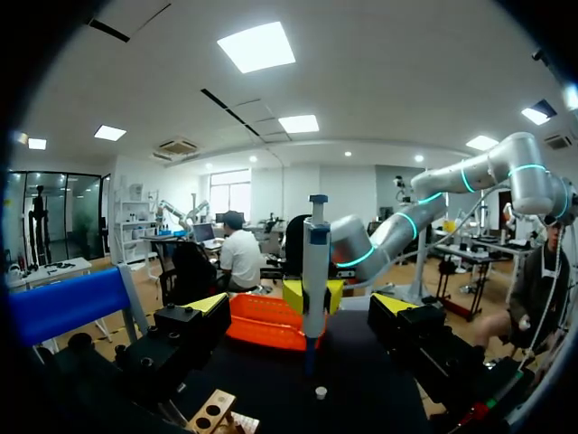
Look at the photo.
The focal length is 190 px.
deeper of the pipette located at 315,272 and the tray located at 272,328 = the tray
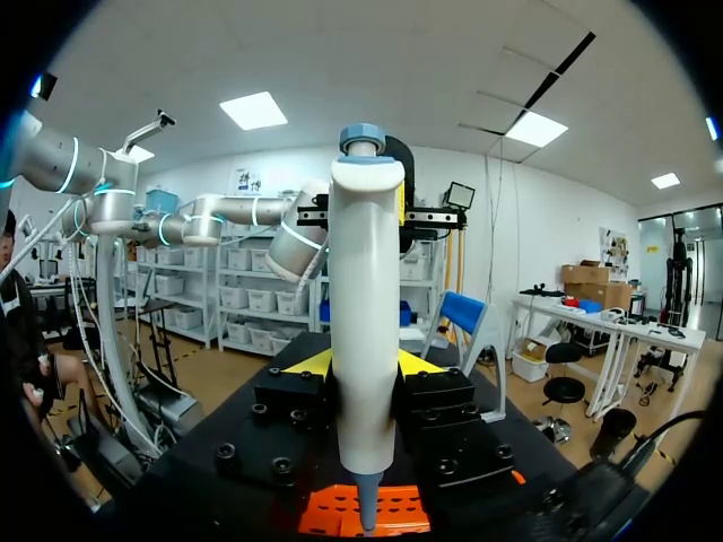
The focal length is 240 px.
deeper of point 325,347 and point 430,94 = point 430,94
